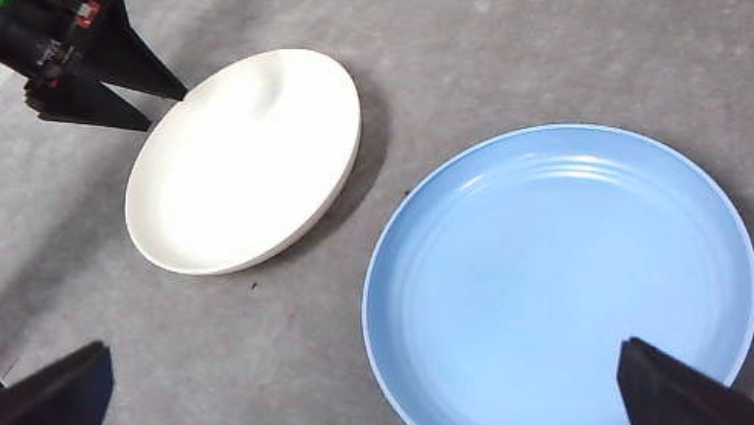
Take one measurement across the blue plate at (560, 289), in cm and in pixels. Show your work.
Physical size ≈ 19.7 cm
Opposite edges: (408, 424), (706, 173)
Size in pixels = √((706 - 408)² + (424 - 173)²) = 390 px
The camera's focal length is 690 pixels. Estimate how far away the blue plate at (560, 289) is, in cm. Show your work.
Depth = focal length · physical size / size in pixels = 690 · 19.7 / 390 = 34.9 cm
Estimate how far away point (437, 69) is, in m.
0.507
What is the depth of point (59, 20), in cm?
45.7
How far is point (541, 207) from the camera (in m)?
0.399
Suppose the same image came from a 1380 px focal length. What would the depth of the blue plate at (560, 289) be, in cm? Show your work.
Depth = focal length · physical size / size in pixels = 1380 · 19.7 / 390 = 69.7 cm
